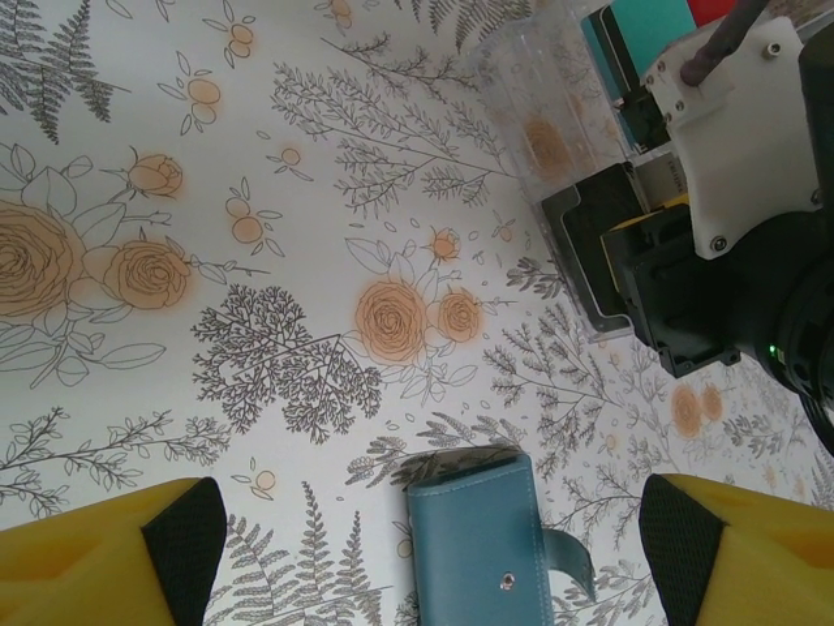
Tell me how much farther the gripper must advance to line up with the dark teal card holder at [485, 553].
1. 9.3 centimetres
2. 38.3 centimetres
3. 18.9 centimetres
1.
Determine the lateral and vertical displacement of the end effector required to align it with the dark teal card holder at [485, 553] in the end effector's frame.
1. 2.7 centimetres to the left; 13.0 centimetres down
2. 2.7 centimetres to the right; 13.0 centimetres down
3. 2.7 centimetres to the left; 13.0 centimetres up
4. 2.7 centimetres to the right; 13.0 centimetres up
2.
